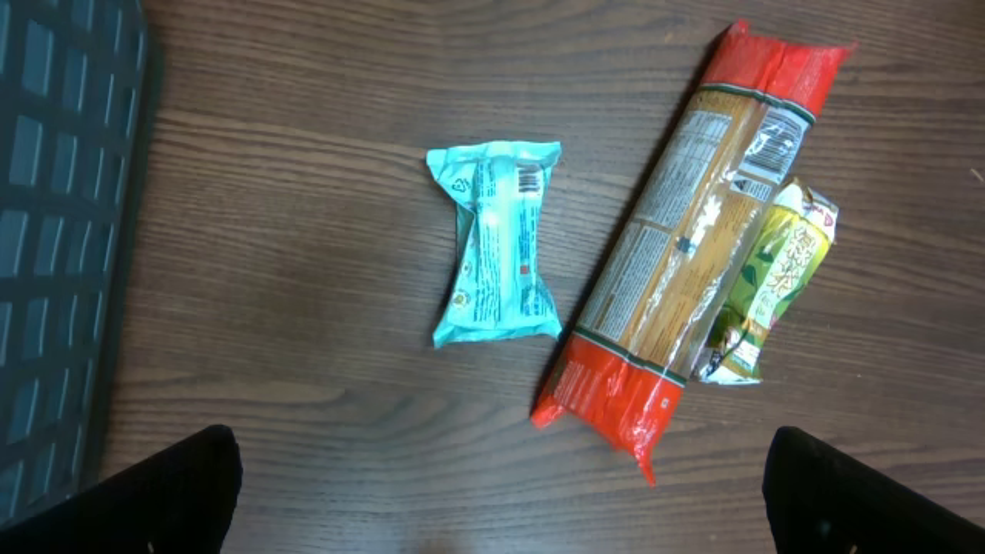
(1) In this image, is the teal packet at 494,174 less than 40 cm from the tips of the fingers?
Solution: Yes
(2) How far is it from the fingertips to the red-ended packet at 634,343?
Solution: 22.1 cm
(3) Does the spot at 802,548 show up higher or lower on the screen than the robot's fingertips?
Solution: Lower
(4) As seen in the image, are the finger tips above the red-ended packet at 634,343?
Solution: No
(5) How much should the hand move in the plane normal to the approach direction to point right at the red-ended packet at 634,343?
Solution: 8.4 cm right, 9.5 cm down
